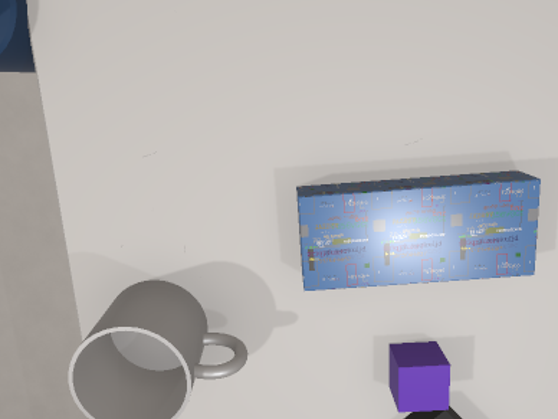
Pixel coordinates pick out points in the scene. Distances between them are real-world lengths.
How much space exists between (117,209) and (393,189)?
0.706 feet

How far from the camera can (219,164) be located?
0.423 metres

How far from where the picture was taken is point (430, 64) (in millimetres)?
406

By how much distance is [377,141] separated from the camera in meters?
0.419

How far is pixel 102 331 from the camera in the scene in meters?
0.359

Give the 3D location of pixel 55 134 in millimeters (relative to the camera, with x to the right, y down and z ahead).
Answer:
(-170, -56, 418)

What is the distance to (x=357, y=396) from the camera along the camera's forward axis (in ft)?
1.540

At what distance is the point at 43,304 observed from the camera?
1.182m

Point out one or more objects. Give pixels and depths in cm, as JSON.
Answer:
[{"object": "mug", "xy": [143, 366], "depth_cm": 45.9}, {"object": "block", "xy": [419, 376], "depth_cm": 41.9}, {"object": "box", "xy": [417, 229], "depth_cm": 39.3}]

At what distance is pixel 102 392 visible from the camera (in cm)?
40.2

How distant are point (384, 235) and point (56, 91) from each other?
266 millimetres

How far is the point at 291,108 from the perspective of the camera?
0.414 metres

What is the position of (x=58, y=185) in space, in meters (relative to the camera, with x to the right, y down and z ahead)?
(-0.173, -0.019, 0.427)
